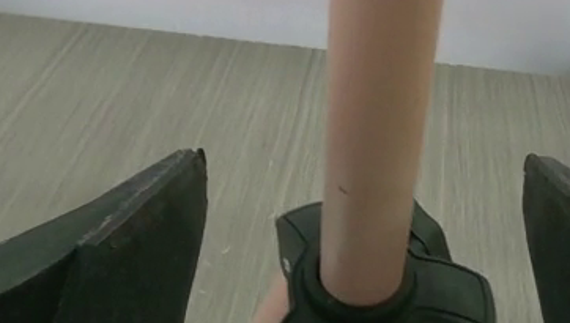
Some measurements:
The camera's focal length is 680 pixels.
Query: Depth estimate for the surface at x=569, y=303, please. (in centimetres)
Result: 11.4 centimetres
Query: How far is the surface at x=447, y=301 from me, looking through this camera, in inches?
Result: 6.3 inches
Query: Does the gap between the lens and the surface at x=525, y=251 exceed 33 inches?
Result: No
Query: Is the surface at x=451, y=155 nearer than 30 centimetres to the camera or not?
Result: No
